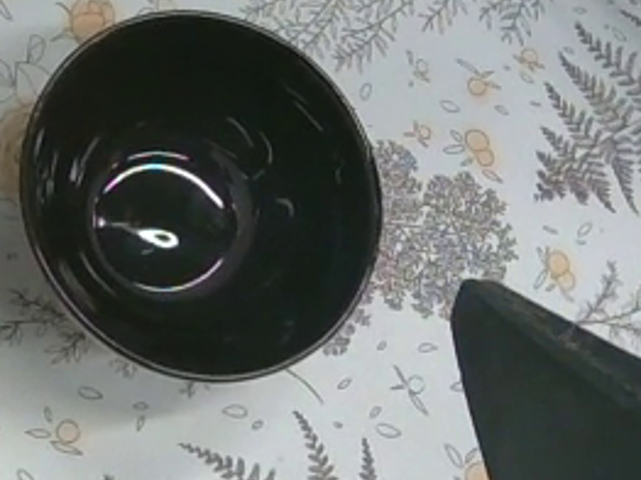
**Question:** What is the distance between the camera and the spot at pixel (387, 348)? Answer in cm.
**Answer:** roughly 36.5 cm

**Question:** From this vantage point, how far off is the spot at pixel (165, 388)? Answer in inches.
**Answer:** roughly 12.7 in

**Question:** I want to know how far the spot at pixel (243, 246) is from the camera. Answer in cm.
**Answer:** roughly 32.6 cm

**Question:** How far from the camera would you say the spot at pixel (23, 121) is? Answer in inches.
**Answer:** roughly 12.6 in

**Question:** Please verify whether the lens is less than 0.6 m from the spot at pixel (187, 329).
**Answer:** yep

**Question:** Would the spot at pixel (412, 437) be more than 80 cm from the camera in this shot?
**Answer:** nope

